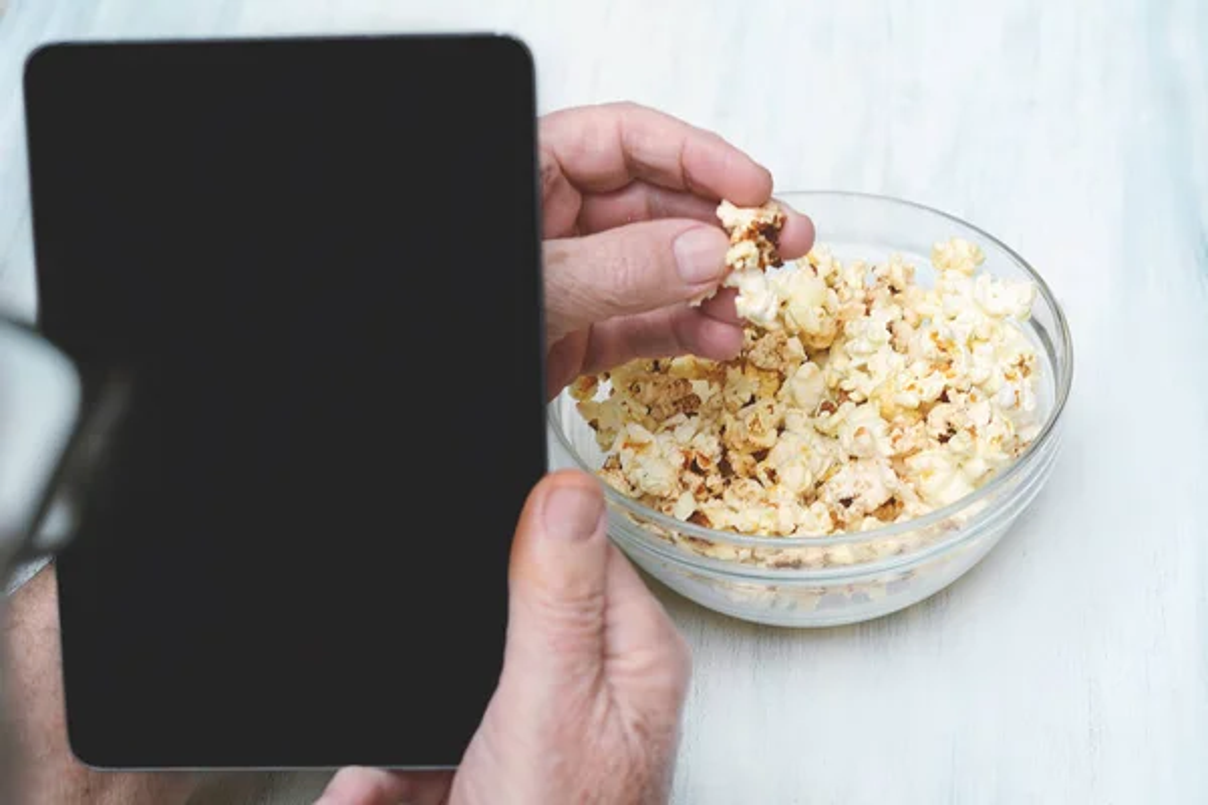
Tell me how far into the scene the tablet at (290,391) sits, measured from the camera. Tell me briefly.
Roughly 605 mm.
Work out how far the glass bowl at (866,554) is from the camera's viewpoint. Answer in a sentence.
I'd estimate 690 mm.
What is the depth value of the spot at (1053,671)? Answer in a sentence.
Its depth is about 729 mm.
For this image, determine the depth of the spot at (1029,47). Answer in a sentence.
The spot at (1029,47) sits about 888 mm away.
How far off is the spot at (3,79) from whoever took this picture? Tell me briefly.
Approximately 918 mm.
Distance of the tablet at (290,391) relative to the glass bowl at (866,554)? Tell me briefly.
approx 213 mm
